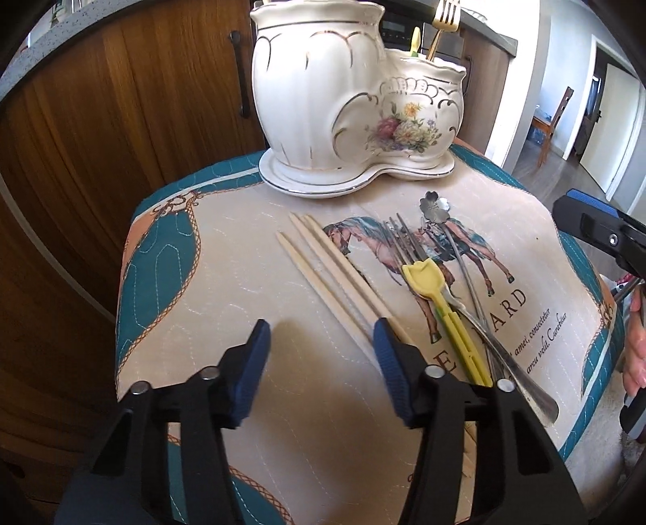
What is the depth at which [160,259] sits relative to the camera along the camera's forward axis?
157 mm

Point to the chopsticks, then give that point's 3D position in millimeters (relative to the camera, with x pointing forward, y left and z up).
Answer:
[326,261], at (159, -4, 2)

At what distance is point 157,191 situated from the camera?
0.710ft

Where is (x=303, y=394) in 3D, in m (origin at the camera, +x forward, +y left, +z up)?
(0.111, 0.008, -0.064)

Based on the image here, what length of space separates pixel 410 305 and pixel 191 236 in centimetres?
16.2

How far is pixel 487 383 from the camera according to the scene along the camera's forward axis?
99 mm

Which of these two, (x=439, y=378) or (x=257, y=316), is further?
(x=257, y=316)

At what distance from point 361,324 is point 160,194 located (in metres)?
0.226

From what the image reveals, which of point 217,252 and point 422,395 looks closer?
point 422,395

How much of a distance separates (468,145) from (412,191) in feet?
0.598

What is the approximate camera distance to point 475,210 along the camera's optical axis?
193 millimetres

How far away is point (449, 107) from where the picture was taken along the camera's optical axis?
13.9 cm

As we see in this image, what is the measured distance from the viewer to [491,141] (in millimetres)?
842

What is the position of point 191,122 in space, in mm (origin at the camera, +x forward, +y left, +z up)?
(298, 196, 219)

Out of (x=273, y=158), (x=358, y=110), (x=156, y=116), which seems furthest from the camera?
(x=156, y=116)

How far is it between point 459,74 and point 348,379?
219 mm

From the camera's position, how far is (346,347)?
0.412ft

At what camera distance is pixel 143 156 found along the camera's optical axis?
285 mm
